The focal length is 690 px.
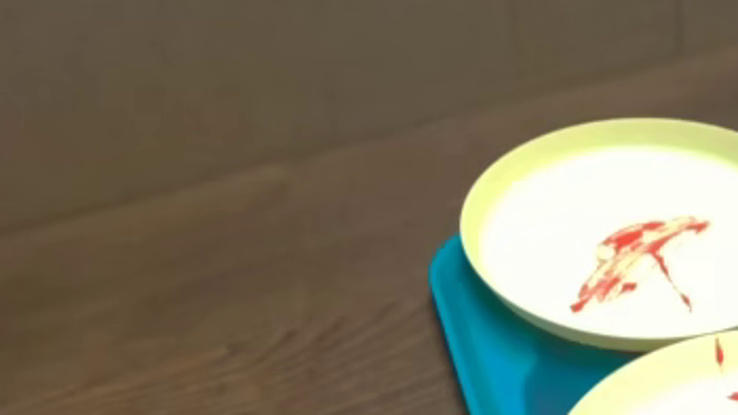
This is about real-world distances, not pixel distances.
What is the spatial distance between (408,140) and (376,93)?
0.055 meters

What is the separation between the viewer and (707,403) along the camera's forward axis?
0.274 m

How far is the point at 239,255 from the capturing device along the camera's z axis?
495 mm

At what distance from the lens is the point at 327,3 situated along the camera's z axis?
1.889ft

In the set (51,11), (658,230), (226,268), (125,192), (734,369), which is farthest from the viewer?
(125,192)

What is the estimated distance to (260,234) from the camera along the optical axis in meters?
0.516

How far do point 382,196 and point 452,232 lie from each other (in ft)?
0.273

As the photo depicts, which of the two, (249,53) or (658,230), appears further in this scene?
(249,53)

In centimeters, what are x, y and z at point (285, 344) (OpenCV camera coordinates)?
(-4.8, 7.9, 39.2)

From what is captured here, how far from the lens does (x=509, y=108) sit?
23.56 inches

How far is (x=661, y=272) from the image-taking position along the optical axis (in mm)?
345

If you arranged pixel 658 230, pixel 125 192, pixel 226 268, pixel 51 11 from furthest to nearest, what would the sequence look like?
pixel 125 192 → pixel 51 11 → pixel 226 268 → pixel 658 230

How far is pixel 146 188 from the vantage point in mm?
640

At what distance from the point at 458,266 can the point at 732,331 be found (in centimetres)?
15.1

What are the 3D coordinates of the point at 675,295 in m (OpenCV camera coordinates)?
(0.150, 0.043, 0.330)

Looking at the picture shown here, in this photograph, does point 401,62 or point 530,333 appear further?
point 401,62

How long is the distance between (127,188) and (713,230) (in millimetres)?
495

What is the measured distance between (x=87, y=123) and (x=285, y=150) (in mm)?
175

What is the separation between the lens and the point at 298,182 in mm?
578

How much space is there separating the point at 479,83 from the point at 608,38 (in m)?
0.119

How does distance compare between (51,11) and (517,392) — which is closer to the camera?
(517,392)

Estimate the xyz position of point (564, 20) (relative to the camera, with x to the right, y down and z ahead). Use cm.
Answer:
(16.9, -16.2, 59.5)

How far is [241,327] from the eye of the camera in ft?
1.372
